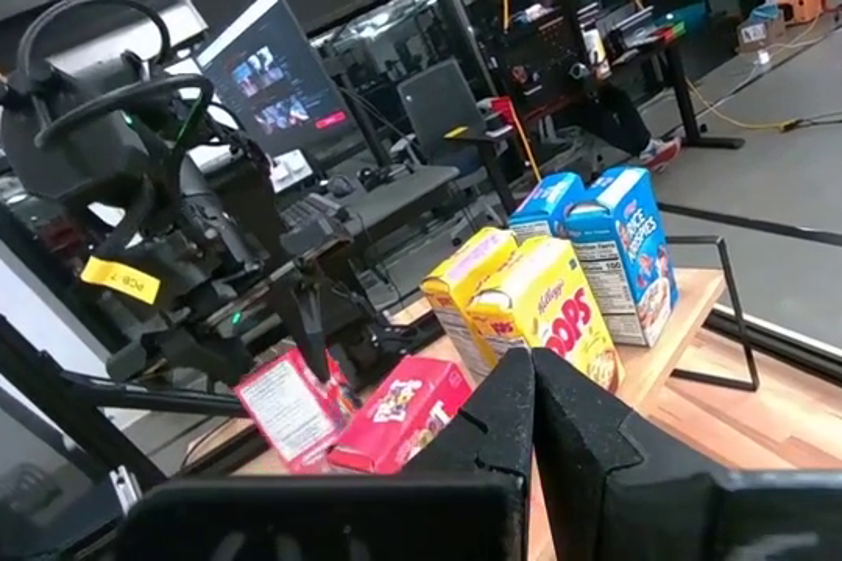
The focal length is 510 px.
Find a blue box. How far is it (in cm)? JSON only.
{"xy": [613, 226], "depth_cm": 35.2}
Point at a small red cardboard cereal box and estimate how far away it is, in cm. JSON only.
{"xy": [292, 404], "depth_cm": 34.0}
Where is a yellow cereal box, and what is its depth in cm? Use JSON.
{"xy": [534, 309], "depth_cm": 31.1}
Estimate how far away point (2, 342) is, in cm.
61.8
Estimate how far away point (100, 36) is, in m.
2.844
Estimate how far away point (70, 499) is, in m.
1.535
